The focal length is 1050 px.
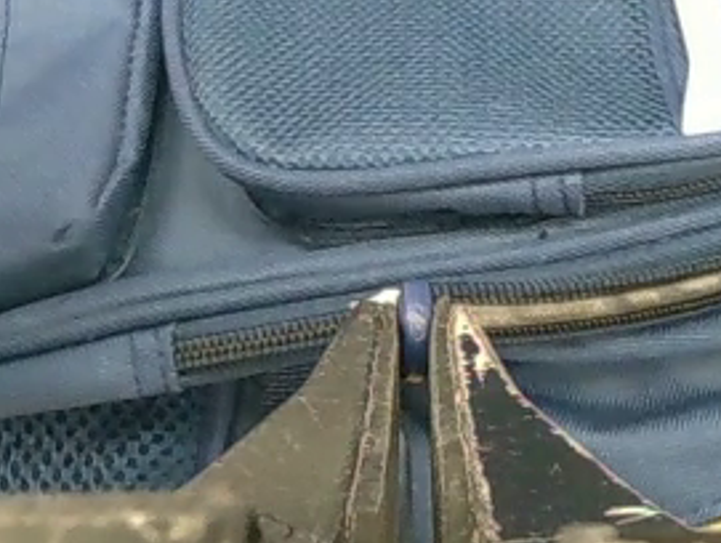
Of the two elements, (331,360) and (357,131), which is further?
(357,131)

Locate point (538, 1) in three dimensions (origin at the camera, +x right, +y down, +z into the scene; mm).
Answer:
(35, -53, 203)

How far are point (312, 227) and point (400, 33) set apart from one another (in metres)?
0.041

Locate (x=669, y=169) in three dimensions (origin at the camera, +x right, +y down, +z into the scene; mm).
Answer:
(55, -18, 184)

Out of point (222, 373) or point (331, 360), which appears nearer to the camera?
point (331, 360)

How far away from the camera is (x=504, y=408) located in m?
0.102

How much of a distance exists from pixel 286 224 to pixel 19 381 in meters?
0.057

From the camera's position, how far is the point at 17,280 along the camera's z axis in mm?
209

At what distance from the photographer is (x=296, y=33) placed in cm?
20.3

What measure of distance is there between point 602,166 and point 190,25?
0.085 metres

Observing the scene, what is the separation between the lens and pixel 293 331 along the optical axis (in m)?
0.195

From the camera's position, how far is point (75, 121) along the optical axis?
22.3 cm

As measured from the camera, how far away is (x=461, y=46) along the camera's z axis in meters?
0.200

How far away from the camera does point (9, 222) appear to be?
21.6 cm

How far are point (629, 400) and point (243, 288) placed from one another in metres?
0.080

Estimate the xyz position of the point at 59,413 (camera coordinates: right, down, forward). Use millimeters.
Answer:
(-60, 28, 215)

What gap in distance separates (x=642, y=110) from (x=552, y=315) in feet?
0.136

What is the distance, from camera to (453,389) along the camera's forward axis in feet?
0.353

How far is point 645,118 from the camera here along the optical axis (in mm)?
188

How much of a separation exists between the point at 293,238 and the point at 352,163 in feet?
0.076
